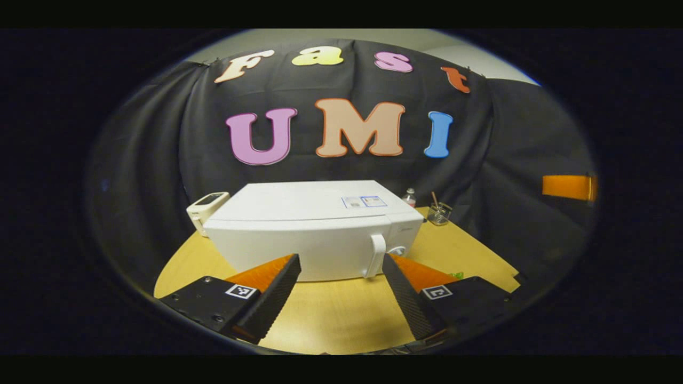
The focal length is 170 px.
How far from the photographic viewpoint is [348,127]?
634mm

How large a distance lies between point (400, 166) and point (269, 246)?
2.220 feet

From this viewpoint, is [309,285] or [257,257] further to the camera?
[309,285]

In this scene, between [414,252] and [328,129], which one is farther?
[328,129]

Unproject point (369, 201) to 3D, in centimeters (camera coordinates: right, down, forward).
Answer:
(6.2, 1.6, 37.0)

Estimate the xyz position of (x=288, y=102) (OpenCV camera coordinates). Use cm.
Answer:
(-21.7, -43.0, 57.7)

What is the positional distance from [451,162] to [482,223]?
0.545 metres

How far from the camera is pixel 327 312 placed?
0.299 meters

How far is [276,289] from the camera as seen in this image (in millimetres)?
95

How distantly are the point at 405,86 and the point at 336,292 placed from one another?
899mm

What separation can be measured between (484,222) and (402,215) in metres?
0.930

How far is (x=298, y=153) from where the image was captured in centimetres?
65.9

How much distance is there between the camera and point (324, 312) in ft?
0.981

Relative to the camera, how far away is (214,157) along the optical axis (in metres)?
0.606

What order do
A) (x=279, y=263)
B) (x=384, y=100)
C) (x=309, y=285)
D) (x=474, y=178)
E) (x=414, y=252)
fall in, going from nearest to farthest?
1. (x=279, y=263)
2. (x=309, y=285)
3. (x=414, y=252)
4. (x=384, y=100)
5. (x=474, y=178)

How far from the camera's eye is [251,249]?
10.54 inches

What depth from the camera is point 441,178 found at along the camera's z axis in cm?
75.0
